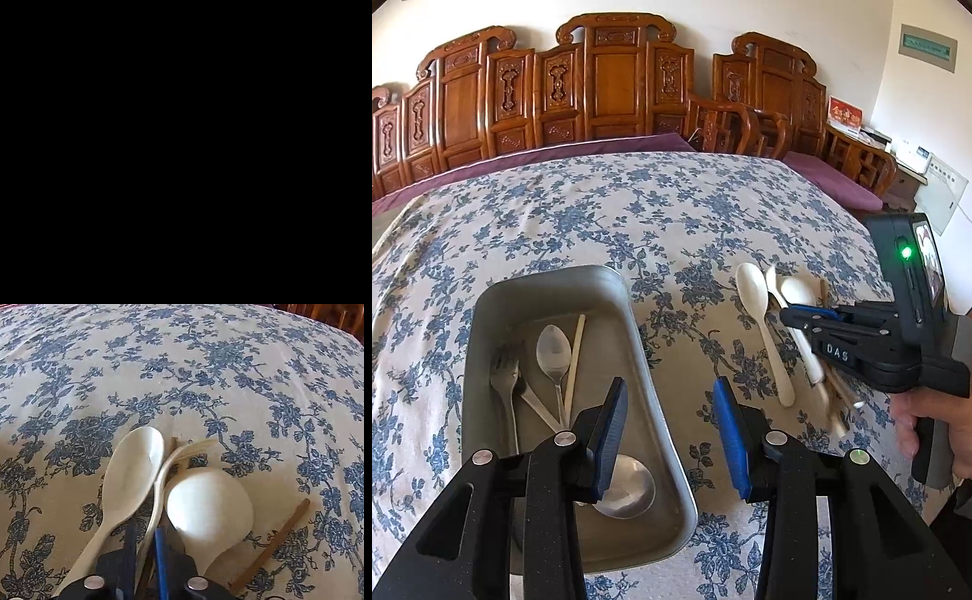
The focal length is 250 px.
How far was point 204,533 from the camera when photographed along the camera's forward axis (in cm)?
11.9

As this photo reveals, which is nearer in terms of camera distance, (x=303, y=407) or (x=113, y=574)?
(x=113, y=574)

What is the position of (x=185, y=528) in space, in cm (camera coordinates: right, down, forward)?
(0.2, 3.7, 12.1)

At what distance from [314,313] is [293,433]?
54.3cm

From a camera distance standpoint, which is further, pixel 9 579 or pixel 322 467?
pixel 322 467

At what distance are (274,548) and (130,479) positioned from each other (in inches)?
3.79

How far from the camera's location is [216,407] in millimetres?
216

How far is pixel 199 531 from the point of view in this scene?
4.71 inches

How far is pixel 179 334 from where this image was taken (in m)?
0.319

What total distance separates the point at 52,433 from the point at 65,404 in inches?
1.46

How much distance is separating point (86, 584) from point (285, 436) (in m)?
0.182

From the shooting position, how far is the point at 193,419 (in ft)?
0.664

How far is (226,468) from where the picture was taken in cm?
17.2

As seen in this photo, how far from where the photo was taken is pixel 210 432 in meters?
0.194

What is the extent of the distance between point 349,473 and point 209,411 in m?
0.132

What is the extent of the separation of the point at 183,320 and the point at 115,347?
13.7cm

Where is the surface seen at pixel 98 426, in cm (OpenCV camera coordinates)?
(-6.5, -2.1, 19.3)

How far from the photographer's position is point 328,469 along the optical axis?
0.177 m

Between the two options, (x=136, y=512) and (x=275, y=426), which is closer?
(x=136, y=512)

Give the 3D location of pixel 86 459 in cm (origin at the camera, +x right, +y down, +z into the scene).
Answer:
(-6.7, 0.5, 17.0)

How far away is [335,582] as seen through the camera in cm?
12.0

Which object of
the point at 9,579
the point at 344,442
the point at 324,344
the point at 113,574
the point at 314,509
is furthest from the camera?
the point at 324,344

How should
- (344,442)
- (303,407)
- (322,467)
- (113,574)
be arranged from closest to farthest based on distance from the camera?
(113,574) → (322,467) → (344,442) → (303,407)
